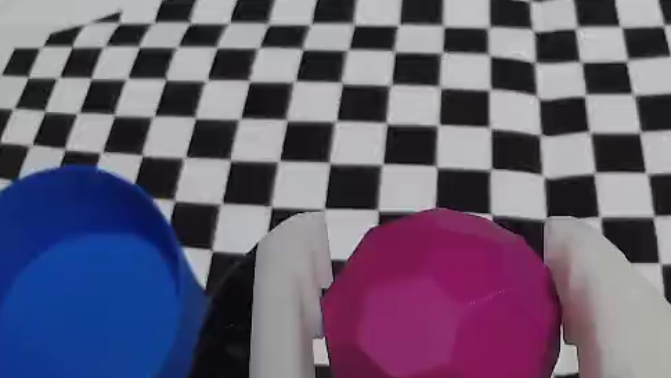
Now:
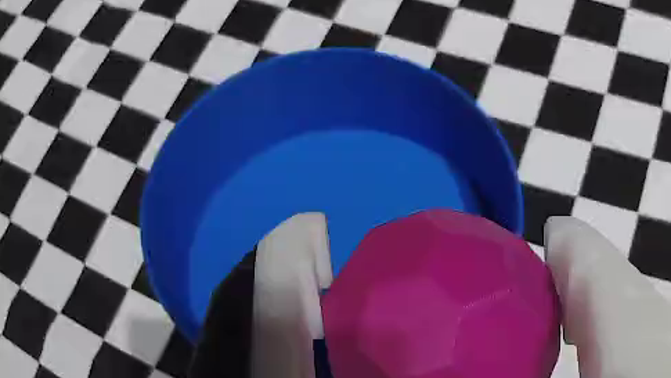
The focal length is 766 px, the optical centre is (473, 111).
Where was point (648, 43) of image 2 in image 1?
[321, 110]
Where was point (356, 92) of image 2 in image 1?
[79, 205]
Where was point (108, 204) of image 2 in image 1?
out of view
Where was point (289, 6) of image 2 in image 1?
[36, 145]
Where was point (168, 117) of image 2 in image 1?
out of view
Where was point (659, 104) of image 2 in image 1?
[334, 161]
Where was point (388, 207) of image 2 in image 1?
[124, 295]
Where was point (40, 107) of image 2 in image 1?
out of view
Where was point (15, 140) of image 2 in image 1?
out of view
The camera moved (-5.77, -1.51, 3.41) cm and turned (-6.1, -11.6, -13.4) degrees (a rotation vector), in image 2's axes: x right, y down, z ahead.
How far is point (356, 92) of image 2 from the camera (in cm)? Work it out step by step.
In image 1: (79, 205)
Lens distortion: too large to triangulate
Depth ≈ 23.2 cm
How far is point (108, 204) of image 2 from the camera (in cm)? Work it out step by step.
In image 1: out of view, so can't triangulate
Depth ≈ 22.8 cm
